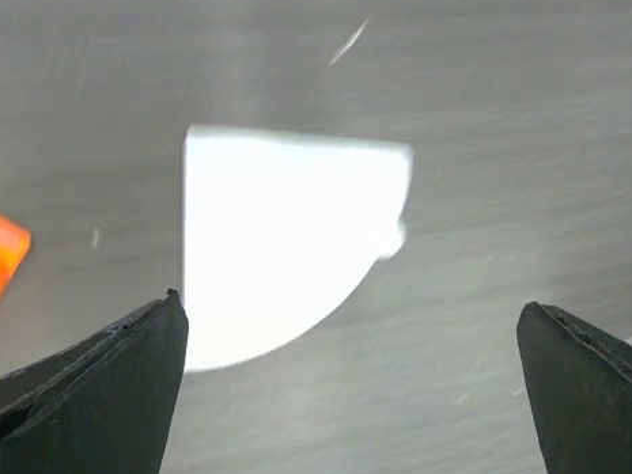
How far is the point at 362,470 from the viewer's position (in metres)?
0.32

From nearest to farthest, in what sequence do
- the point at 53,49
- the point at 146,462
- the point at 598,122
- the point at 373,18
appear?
1. the point at 146,462
2. the point at 53,49
3. the point at 373,18
4. the point at 598,122

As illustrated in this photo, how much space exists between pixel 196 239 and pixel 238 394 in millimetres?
83

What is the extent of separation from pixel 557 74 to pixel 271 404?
0.24 metres

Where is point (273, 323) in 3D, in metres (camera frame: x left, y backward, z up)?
(0.021, -0.308, -0.045)

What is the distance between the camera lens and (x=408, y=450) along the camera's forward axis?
12.67 inches

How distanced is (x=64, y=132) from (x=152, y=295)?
88mm

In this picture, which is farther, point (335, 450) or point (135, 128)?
point (335, 450)

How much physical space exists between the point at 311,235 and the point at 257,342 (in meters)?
0.06

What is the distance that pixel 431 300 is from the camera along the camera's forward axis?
320 millimetres

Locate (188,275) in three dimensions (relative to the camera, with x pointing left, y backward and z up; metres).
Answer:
(0.063, -0.301, -0.019)

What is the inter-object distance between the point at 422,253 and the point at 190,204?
0.12 meters

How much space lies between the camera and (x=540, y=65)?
12.73 inches

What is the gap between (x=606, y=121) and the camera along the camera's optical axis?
331 millimetres

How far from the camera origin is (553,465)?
0.12 metres

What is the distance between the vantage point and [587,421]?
0.333 ft

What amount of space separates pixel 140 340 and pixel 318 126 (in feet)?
0.67

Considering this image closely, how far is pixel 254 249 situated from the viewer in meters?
0.30

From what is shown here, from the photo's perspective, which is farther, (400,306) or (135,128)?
(400,306)

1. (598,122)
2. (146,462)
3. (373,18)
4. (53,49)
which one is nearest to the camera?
(146,462)

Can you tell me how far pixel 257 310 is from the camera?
12.06 inches

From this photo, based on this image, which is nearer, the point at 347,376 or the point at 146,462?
the point at 146,462

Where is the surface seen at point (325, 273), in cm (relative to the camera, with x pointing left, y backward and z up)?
(-0.6, -31.1, -1.9)
